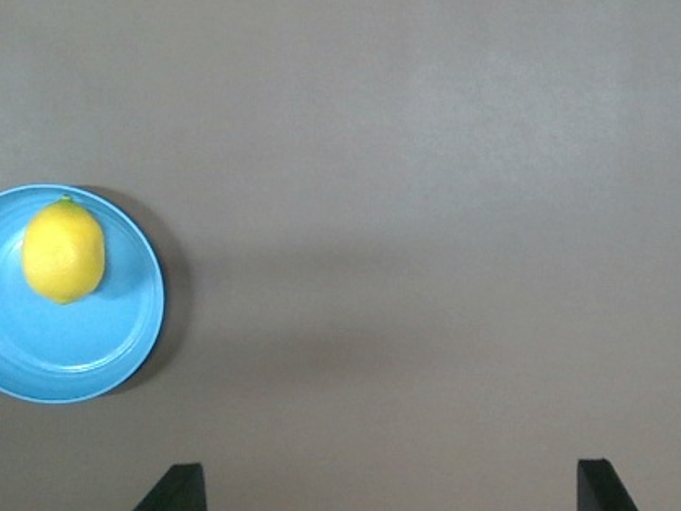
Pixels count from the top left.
Q: Would someone be mistaken to describe the lemon at (62, 248) as bigger than the blue plate at (41, 350)?
(1) no
(2) yes
A: 2
Q: Want the blue plate at (41, 350) farther from the image centre? Push it from which side, left or right?
(1) right
(2) left
A: 1
